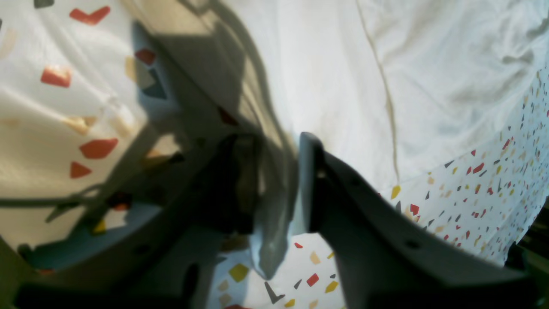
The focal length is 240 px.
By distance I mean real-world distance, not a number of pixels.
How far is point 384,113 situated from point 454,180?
15.7cm

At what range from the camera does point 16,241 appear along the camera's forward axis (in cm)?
8.6

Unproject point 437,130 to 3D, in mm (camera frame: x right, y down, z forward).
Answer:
(136, -21, 196)

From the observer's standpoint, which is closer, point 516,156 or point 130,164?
point 130,164

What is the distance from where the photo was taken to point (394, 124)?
0.170 metres

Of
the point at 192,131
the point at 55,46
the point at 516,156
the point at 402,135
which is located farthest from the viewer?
the point at 516,156

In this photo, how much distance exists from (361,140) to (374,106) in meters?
0.024

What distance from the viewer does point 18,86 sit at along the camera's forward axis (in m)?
0.074

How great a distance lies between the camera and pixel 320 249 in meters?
0.169

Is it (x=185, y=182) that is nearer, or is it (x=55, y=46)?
(x=55, y=46)

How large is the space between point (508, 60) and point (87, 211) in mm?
337

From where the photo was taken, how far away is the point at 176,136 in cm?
10.3

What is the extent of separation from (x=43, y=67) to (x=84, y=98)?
14 millimetres

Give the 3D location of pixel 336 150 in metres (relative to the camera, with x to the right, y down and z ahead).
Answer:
(0.039, -0.003, 0.150)

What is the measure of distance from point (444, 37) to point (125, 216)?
0.228 metres

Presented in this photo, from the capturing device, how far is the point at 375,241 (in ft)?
0.193

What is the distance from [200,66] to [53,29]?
0.156 feet

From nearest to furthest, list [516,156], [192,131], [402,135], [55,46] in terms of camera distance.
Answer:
[55,46] < [192,131] < [402,135] < [516,156]

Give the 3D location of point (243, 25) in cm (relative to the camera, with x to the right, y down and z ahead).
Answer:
(-1.4, -5.7, 10.3)

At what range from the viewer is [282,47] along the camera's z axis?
0.115 m

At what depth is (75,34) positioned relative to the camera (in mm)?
77

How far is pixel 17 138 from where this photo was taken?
78mm

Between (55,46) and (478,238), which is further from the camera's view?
(478,238)
